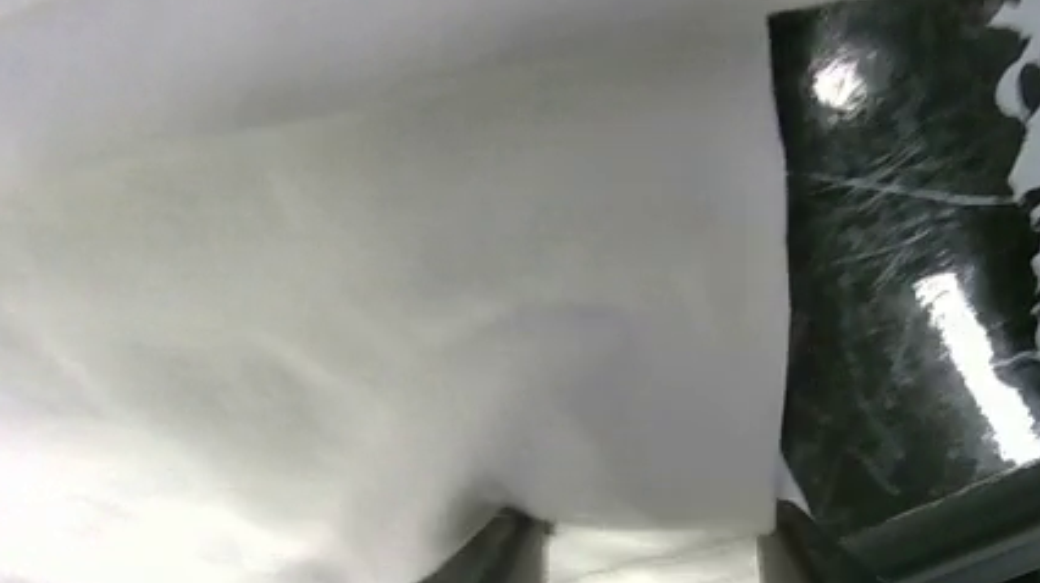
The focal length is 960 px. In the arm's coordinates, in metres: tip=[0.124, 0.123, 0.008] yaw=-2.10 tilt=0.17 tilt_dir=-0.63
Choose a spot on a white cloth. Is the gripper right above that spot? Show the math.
White cloth: pixel (328, 164)
Where the gripper would land: (650, 523)
Gap right in the image ~ -0.037 m
Gap up in the image ~ 0.061 m
Image right, in the arm's axes = (cos(yaw), sin(yaw)) = (cos(-2.10), sin(-2.10)) = (-0.505, -0.863)
Image up, in the arm's axes = (-sin(yaw), cos(yaw)) = (0.863, -0.505)
Move = gap right * image right + gap up * image up = -0.037 * (-0.505, -0.863) + 0.061 * (0.863, -0.505) = (0.071, 0.001) m
Goal = tip + move = (0.124, 0.123) + (0.071, 0.001) = (0.195, 0.124) m
Distance to move = sqrt(0.071**2 + 0.001**2) = 0.071 m
Lined up (within 0.02 m)? 0.071 >= 0.02, so no
